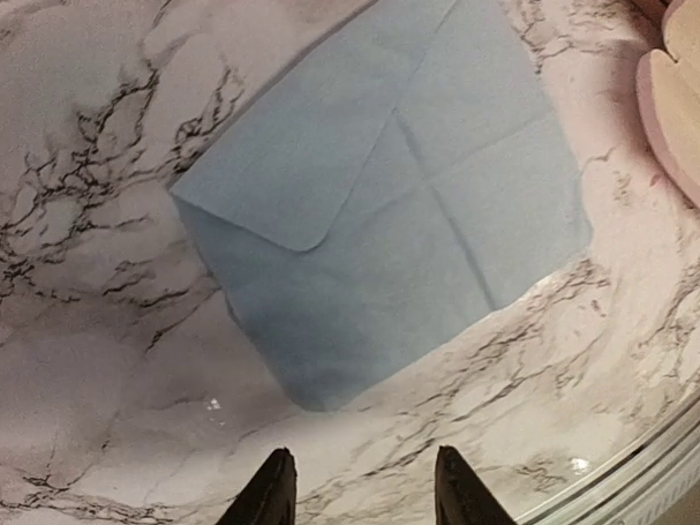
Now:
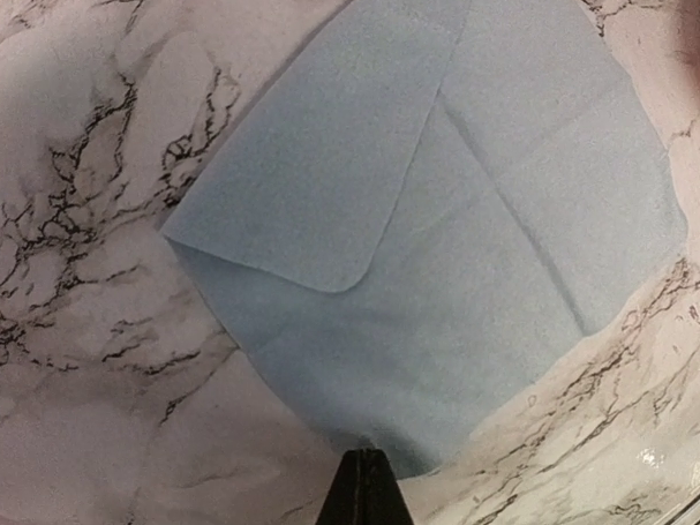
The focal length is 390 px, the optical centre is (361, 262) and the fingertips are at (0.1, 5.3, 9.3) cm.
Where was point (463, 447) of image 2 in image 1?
[389, 389]
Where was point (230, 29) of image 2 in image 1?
[240, 37]
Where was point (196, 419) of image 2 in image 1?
[177, 347]
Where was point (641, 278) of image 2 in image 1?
[547, 270]
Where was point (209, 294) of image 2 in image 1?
[201, 244]
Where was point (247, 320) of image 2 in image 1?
[229, 267]
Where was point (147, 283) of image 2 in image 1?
[151, 231]
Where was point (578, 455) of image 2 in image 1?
[487, 411]
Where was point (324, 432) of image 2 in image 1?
[278, 364]
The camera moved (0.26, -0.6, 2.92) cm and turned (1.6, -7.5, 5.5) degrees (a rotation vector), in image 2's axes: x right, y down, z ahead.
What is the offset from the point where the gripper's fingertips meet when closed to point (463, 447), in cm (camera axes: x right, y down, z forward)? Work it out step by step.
Match in image 1: (389, 389)
Lens distortion: too large to triangulate
Estimated depth ≈ 9.9 cm
Right of the camera ≈ 2.9 cm
Down from the camera ≈ 5.2 cm
Offset = (right, down, depth) - fingertips = (2.9, 5.2, 9.9) - (0.1, 5.3, 9.3) = (2.8, -0.1, 0.6) cm
Between the fingers? maybe
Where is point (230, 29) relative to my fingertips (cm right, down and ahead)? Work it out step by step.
Match in image 1: (240, 37)
Lens distortion: large, but it has little effect on this depth
With the camera's turn undone = (240, 37) rotated by (-1.6, 7.5, -5.5) degrees = (276, 68)
Disparity in x = 276 - 230 = 46 px
Pixels from centre = 276 - 361 = -85 px
Depth = (focal length * move right - pixels from centre * move ahead) / disparity = (390 * 0.26 - (-85) * 2.92) / 46 = (101.4 - (-248.2)) / 46 = 349.6 / 46 = 7.6 cm
Right of the camera ≈ -3.0 cm
Down from the camera ≈ -5.4 cm
Offset = (right, down, depth) - fingertips = (-3.0, -5.4, 7.6) - (0.1, 5.3, 9.3) = (-3.1, -10.7, -1.7) cm
Between the fingers? no
